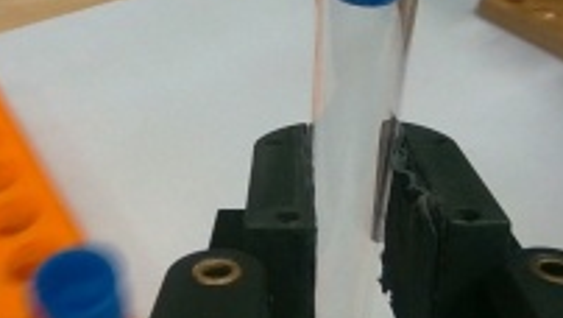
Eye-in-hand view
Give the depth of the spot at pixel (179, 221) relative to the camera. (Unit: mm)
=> 274
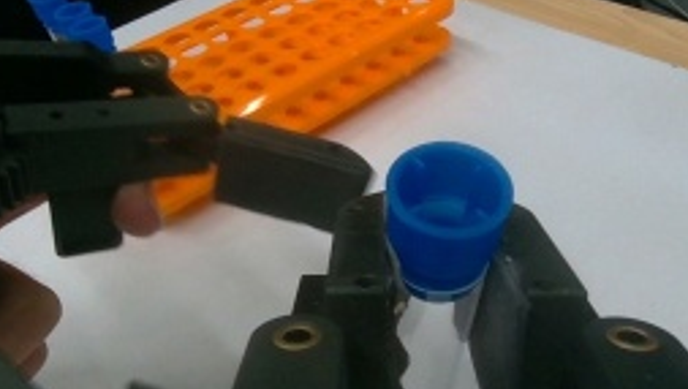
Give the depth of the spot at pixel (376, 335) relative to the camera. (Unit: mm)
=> 76
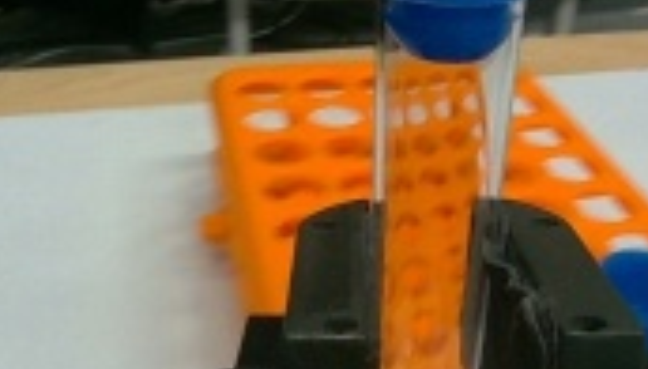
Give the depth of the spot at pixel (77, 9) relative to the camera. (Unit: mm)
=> 1744
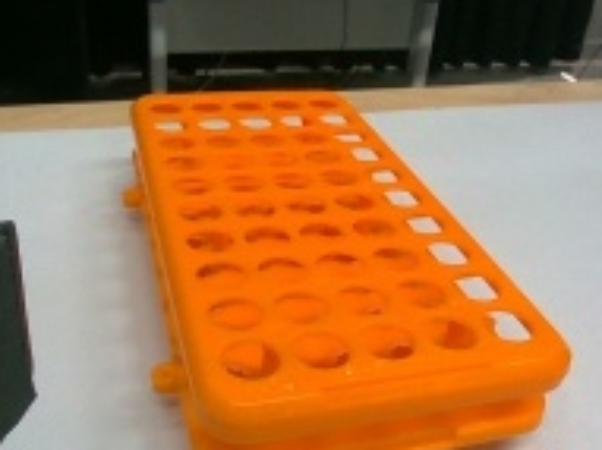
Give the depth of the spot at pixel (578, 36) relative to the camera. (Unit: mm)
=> 2640
